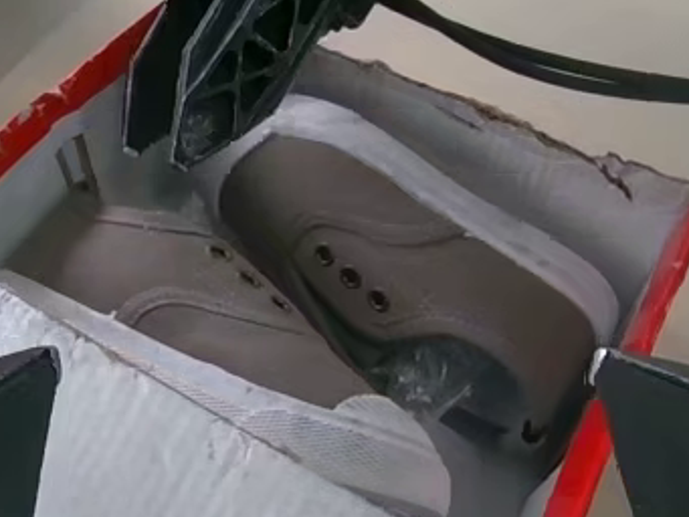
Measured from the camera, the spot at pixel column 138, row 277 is 25 cm away.
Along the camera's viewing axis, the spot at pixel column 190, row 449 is 18 cm out.
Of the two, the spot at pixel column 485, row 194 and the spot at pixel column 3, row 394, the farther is the spot at pixel column 485, row 194.
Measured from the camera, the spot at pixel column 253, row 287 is 25 cm away.
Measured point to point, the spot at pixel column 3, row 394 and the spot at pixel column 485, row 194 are 21 cm apart.
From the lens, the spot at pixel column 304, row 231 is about 26 cm away.
